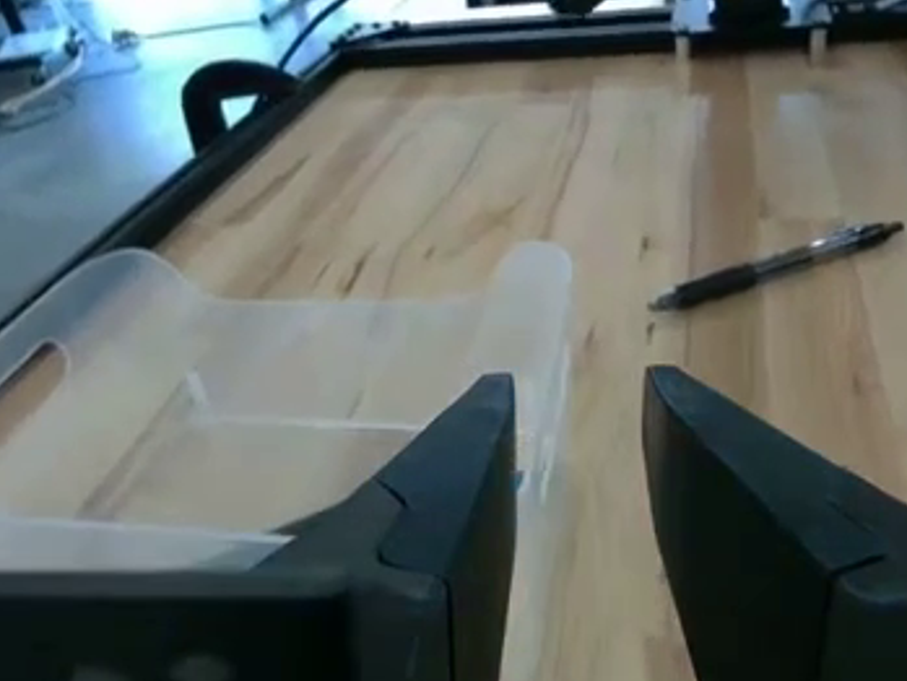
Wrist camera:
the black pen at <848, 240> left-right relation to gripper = right
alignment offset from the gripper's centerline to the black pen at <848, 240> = 0.164 metres to the right, 0.078 metres down
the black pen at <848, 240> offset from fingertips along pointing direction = 0.301 metres
